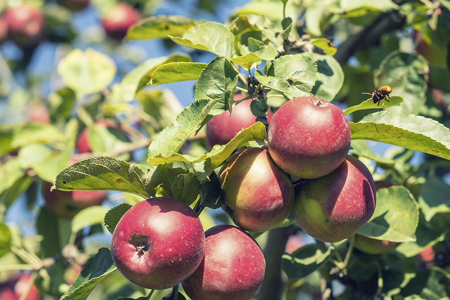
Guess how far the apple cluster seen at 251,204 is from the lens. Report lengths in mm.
roughly 622 millimeters
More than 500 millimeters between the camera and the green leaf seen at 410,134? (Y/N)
Y
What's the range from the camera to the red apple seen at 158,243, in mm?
roughly 579 millimeters
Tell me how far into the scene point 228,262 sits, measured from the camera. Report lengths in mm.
roughly 606 millimeters
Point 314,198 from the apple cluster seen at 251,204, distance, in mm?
roughly 53 millimeters
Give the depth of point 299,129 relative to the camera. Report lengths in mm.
roughly 603 millimeters
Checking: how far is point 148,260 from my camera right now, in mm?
roughly 578 millimeters
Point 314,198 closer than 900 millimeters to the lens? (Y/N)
Y
